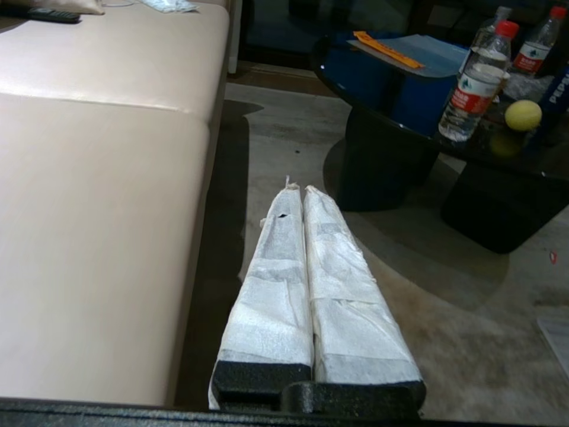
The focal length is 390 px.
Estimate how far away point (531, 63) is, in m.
1.013
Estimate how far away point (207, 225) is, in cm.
110.6
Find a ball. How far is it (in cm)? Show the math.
Position in the image: (524, 115)
Edges: (523, 99), (523, 131)
Apparent size = 131 - 99 = 32 px
Real size ≈ 6.8 cm
Depth = focal length · real size / apparent size = 390 · 6.8 / 32 = 82.9 cm
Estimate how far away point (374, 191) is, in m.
1.201
